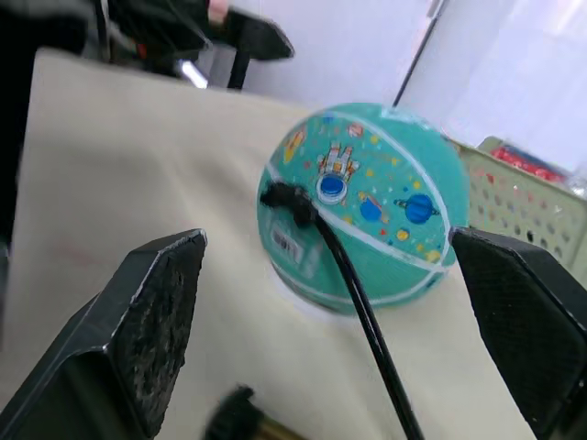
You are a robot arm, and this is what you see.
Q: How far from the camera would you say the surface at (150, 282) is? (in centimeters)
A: About 6.6 centimeters
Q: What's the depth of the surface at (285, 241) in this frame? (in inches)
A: About 9.5 inches
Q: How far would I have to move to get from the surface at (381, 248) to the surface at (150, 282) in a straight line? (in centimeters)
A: About 17.3 centimeters
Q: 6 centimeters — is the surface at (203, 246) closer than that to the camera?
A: Nope
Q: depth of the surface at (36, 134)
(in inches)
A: About 13.7 inches
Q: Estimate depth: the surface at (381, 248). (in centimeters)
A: About 22.0 centimeters
